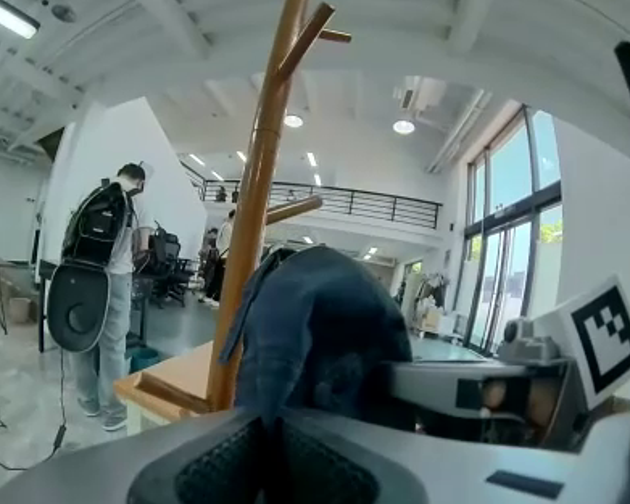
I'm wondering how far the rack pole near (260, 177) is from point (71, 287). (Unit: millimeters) 1346 millimeters
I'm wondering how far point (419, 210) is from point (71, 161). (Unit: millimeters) 7055 millimeters
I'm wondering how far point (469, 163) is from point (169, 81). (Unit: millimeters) 6545 millimeters
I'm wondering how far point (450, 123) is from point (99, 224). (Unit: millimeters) 6787 millimeters
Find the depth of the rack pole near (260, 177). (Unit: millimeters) 232 millimeters
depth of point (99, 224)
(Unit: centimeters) 94.5 centimeters
